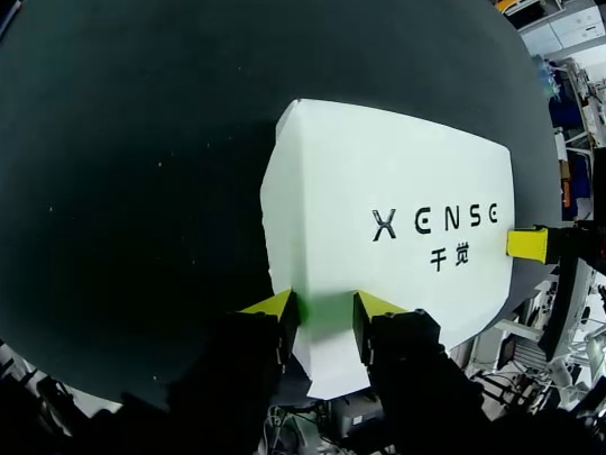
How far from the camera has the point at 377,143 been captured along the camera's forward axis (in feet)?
0.352

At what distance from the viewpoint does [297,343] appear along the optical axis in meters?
0.118

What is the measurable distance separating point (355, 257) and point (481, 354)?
1.871m

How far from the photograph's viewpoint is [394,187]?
0.110m

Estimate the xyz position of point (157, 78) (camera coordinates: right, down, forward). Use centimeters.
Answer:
(-9.8, -9.2, 10.9)

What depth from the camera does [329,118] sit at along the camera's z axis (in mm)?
99

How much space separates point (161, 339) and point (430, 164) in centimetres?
19.8

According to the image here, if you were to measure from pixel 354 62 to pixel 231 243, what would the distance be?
15.3 centimetres

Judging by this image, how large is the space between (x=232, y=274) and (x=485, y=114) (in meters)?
0.299

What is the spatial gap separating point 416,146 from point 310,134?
2.44 inches

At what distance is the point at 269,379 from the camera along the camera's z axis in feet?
0.218

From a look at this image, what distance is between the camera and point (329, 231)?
10.0 centimetres

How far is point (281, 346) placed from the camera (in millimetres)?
81

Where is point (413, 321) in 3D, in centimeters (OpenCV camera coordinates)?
(4.0, 3.7, 7.8)

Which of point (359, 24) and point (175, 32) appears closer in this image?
point (175, 32)

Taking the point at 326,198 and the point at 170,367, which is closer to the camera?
the point at 326,198

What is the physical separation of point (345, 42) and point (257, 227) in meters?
0.153

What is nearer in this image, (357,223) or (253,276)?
(357,223)

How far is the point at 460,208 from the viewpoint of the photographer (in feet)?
0.419

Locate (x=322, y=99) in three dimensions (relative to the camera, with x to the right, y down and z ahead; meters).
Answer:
(0.012, -0.084, 0.139)

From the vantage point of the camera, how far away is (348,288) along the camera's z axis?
0.106 m
